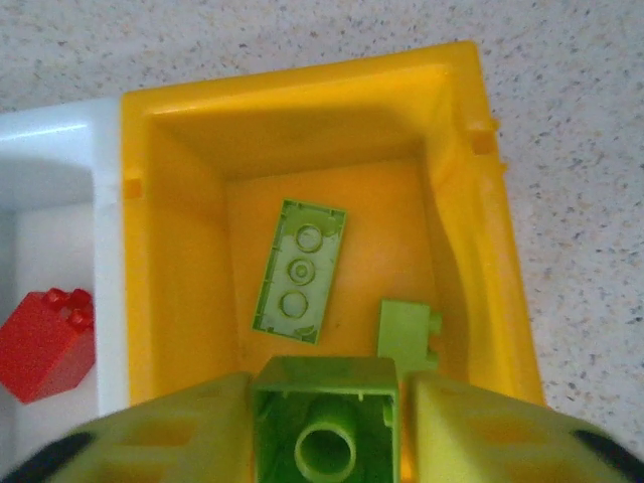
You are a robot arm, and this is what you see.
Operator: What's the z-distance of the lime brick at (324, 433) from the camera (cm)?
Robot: 8.4 centimeters
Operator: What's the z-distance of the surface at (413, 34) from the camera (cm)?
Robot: 20.9 centimeters
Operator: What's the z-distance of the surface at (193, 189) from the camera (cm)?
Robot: 16.0 centimeters
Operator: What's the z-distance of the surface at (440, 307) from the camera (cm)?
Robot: 18.5 centimeters
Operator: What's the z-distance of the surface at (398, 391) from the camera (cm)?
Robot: 7.9 centimeters
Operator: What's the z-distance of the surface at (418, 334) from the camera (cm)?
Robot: 15.5 centimeters
